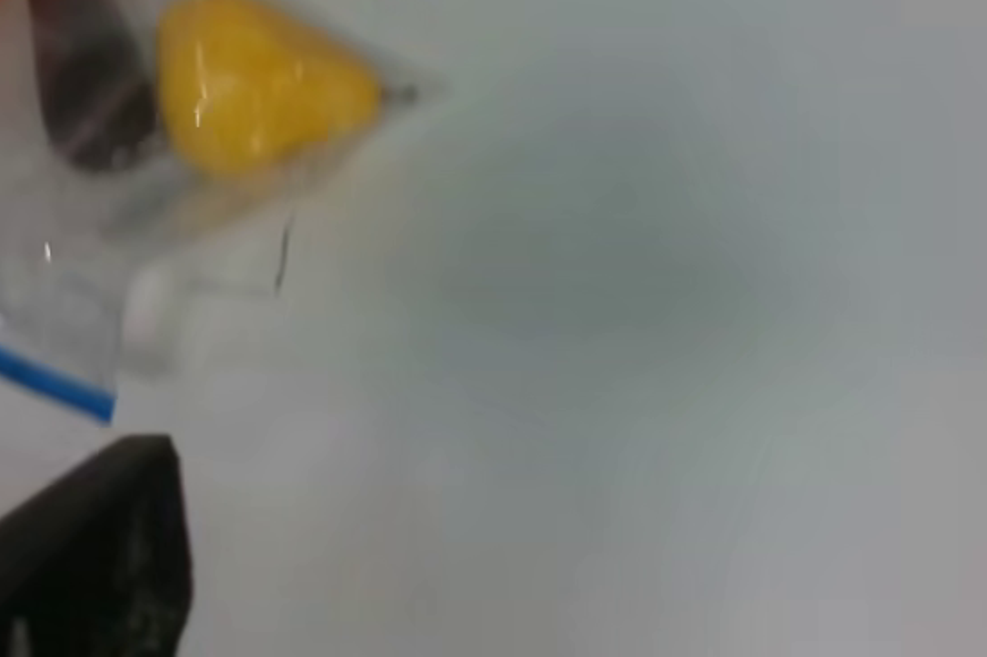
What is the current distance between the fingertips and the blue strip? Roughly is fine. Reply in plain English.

Approximately 14 in.

